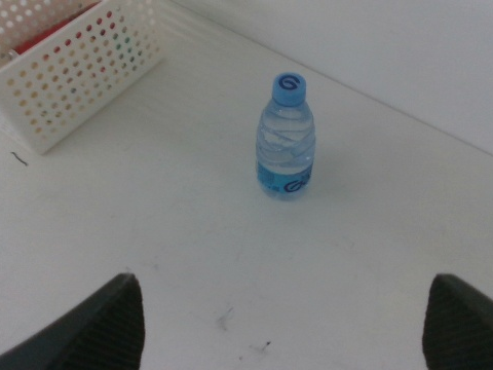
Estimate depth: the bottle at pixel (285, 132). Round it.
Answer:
0.47m
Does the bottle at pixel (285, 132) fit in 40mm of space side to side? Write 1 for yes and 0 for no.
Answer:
0
